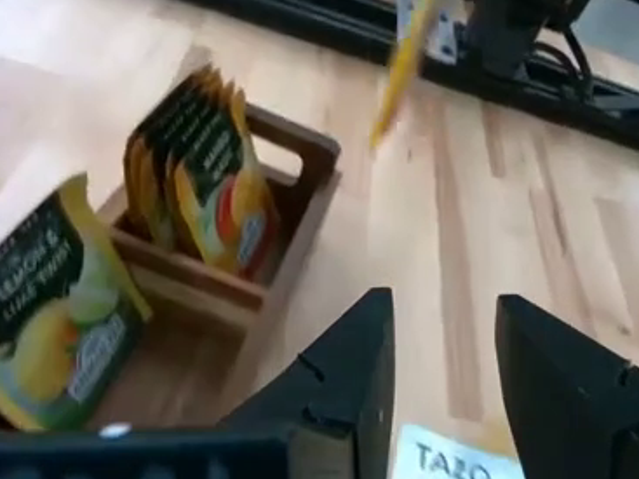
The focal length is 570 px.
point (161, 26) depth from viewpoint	39 centimetres
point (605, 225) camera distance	38 centimetres
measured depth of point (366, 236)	32 centimetres
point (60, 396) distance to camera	19 centimetres
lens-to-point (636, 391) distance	6 centimetres
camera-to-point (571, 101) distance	44 centimetres
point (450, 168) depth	38 centimetres
